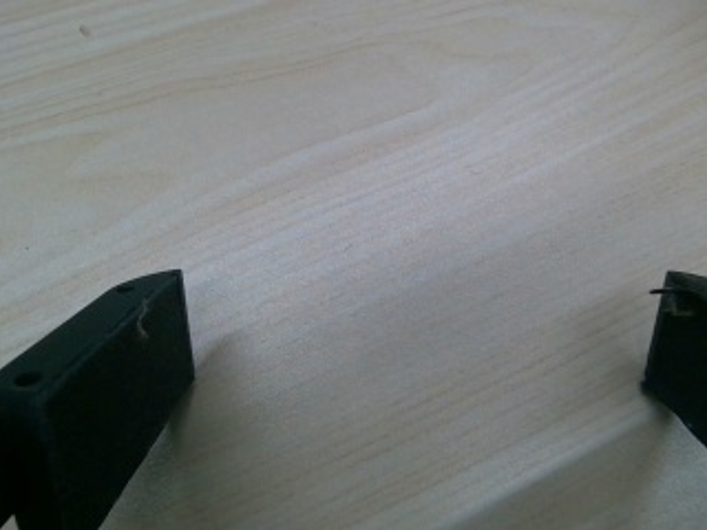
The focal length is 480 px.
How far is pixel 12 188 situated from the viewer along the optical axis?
12.6cm

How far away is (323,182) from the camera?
0.402 feet

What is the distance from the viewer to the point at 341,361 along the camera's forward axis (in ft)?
0.34

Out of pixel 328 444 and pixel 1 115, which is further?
pixel 1 115

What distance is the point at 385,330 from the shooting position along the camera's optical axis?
0.11 meters

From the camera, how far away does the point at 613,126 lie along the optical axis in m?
0.13

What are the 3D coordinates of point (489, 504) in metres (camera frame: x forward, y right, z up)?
(0.091, 0.026, -0.046)

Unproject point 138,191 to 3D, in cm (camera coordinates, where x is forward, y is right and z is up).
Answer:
(12.4, -5.4, 1.9)

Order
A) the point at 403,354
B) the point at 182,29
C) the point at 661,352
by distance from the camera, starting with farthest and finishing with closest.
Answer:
the point at 182,29 → the point at 403,354 → the point at 661,352

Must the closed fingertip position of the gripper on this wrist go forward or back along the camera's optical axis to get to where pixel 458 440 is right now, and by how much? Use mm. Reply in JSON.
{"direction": "back", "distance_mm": 17}

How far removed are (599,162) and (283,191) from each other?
0.08m

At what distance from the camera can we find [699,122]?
12.6 centimetres

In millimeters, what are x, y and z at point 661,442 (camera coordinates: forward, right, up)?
(94, 63, -36)

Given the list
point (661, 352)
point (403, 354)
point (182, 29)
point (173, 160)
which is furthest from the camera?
point (182, 29)

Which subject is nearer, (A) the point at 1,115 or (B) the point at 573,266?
(B) the point at 573,266

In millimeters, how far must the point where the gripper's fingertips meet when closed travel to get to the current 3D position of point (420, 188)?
28

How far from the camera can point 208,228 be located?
118 millimetres

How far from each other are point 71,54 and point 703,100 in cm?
18.4

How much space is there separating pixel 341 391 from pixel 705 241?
0.309 feet

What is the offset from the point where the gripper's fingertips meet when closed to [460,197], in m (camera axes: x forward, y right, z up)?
(0.006, 0.012, 0.024)

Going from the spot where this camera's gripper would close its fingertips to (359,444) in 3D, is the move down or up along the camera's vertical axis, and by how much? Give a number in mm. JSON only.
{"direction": "down", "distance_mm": 29}

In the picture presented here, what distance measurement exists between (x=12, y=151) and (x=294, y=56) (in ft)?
0.27

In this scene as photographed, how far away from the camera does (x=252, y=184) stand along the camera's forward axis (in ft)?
0.41

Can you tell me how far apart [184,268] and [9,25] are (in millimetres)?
108

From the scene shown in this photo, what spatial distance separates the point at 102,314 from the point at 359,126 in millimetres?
83

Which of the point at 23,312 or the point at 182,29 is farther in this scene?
the point at 182,29

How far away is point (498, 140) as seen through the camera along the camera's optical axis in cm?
12.6
